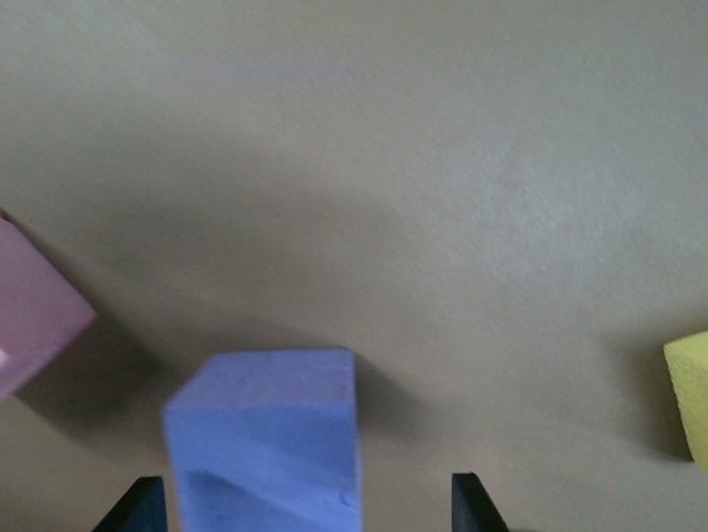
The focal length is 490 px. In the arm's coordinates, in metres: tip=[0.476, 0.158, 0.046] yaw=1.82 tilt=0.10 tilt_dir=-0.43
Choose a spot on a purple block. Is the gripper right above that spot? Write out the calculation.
Purple block: at (265, 454)
Spot straight below the gripper: (309, 482)
Offset right in the picture: about -0.010 m
Offset up in the picture: about 0.020 m
Picture right, in the arm's axes = (cos(yaw), sin(yaw)) = (cos(1.82), sin(1.82)) = (-0.247, 0.969)
Picture up, in the arm's axes = (-sin(yaw), cos(yaw)) = (-0.969, -0.247)
Move = offset right * picture right + offset up * picture up = -0.010 * (-0.247, 0.969) + 0.020 * (-0.969, -0.247) = (-0.017, -0.015) m
Target = tip + move = (0.476, 0.158) + (-0.017, -0.015) = (0.459, 0.143) m
Distance to move = sqrt((-0.017)^2 + (-0.015)^2) = 0.023 m
Lined up (within 0.02 m)? 0.023 >= 0.02, so no
